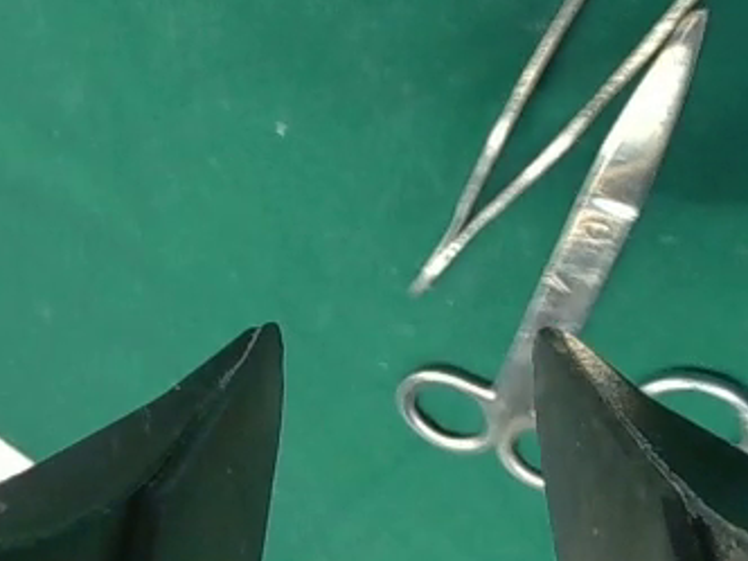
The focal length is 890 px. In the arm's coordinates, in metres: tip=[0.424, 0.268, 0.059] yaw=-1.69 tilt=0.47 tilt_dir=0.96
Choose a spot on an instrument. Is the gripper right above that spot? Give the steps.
Instrument: pixel (625, 172)
Going straight down, the gripper lands at: (496, 212)
Gap right in the image ~ 0.024 m
Gap up in the image ~ 0.016 m
Image right, in the arm's axes = (cos(yaw), sin(yaw)) = (cos(-1.69), sin(-1.69)) = (-0.119, -0.993)
Image up, in the arm's axes = (-sin(yaw), cos(yaw)) = (0.993, -0.119)
Move = gap right * image right + gap up * image up = 0.024 * (-0.119, -0.993) + 0.016 * (0.993, -0.119) = (0.013, -0.026) m
Target = tip + move = (0.424, 0.268) + (0.013, -0.026) = (0.437, 0.242) m
Distance to move = sqrt(0.013**2 + (-0.026)**2) = 0.029 m
Lined up (within 0.02 m)? 0.029 >= 0.02, so no
